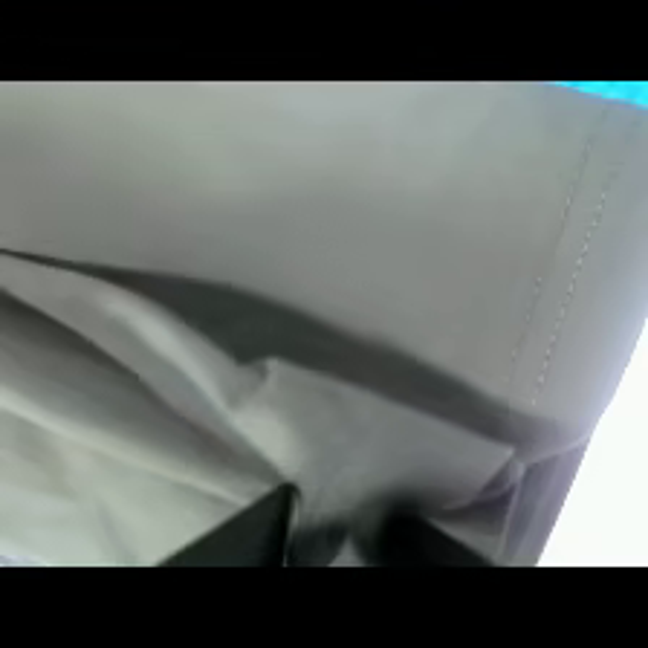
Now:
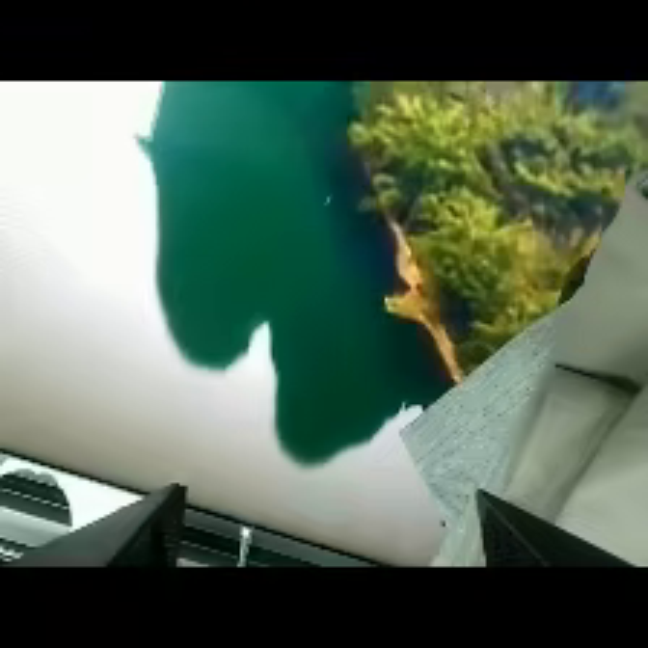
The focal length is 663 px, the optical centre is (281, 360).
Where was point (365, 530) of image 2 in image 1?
out of view
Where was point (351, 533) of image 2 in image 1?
out of view
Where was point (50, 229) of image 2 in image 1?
out of view
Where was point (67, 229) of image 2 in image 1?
out of view
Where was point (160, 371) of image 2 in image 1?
out of view
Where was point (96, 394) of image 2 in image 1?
out of view
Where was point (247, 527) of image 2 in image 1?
out of view
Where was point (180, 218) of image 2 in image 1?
out of view
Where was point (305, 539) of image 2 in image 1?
out of view
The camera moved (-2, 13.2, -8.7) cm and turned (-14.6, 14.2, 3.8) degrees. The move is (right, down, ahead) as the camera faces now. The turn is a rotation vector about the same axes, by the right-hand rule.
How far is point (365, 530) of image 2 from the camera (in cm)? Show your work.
Match in image 1: out of view, so can't triangulate
Depth by eye ≈ 43.2 cm
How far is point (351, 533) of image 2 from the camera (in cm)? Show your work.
Match in image 1: out of view, so can't triangulate
Depth by eye ≈ 43.4 cm
